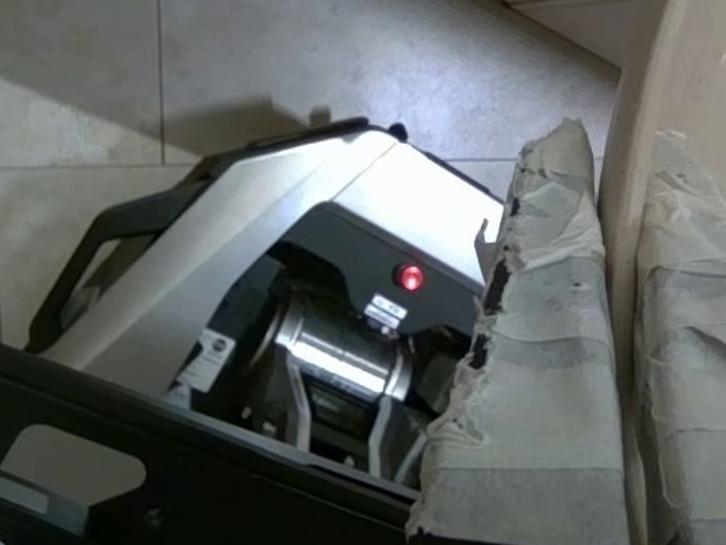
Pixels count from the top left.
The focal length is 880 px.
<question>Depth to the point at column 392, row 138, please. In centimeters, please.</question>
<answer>91.1 cm</answer>
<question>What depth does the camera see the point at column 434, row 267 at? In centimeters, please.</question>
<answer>96.0 cm</answer>
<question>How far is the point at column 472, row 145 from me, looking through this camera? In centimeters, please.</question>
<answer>119.4 cm</answer>
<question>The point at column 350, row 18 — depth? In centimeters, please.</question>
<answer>112.1 cm</answer>
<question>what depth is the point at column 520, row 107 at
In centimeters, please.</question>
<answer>119.7 cm</answer>
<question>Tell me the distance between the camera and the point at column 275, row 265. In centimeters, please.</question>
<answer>94.2 cm</answer>
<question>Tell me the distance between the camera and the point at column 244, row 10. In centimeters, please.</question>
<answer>109.3 cm</answer>
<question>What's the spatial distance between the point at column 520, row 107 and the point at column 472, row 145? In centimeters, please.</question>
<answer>8.8 cm</answer>
